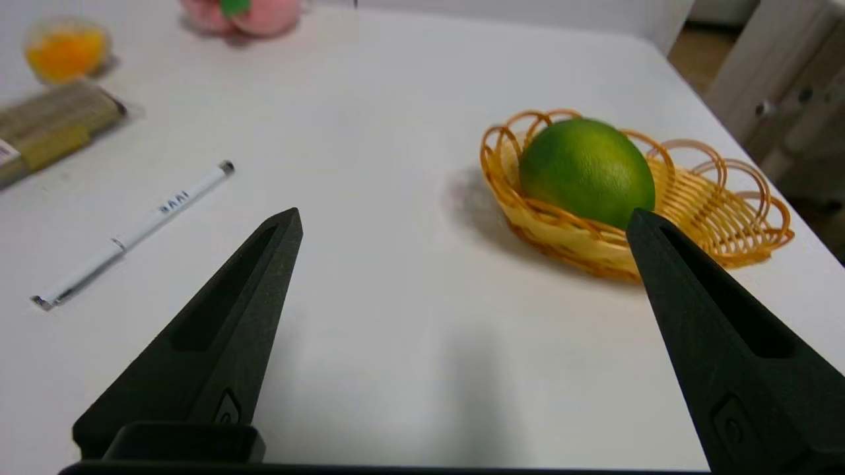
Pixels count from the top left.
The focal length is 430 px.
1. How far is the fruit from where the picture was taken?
approx. 23.3 centimeters
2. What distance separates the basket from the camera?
approx. 24.8 centimeters
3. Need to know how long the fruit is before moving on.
approx. 7.9 centimeters
